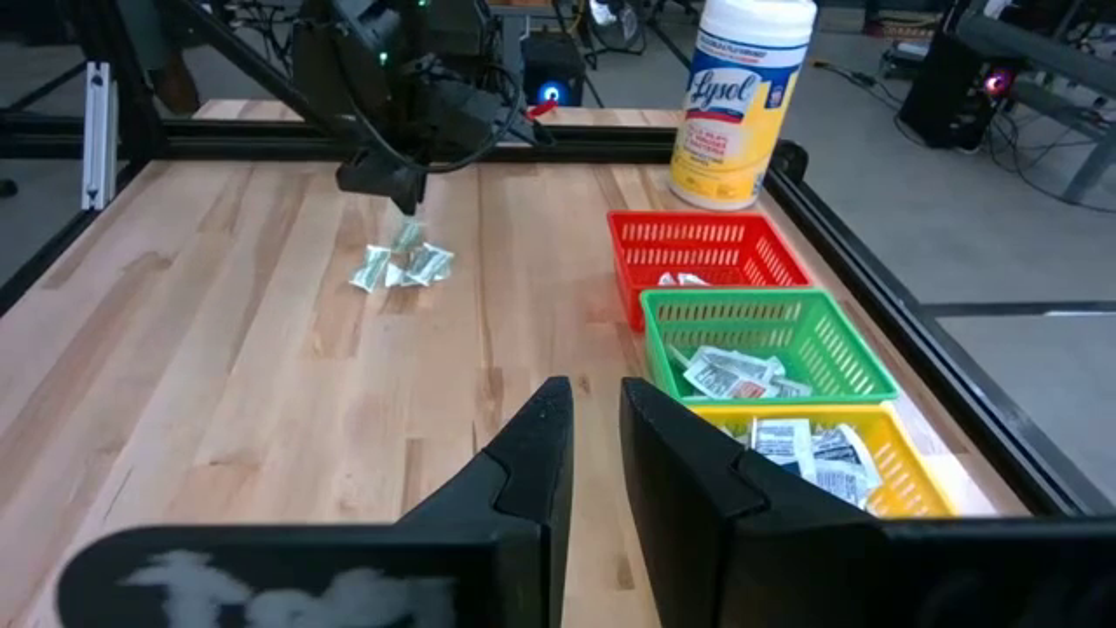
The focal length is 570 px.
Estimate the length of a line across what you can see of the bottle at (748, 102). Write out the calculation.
True size ≈ 10.3 cm
Edges: (687, 89), (786, 111)
Size in the image = sqrt((786 - 687)^2 + (111 - 89)^2) = 101 px
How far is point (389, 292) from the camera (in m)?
0.49
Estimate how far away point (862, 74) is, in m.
3.97
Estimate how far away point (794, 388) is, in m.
0.42
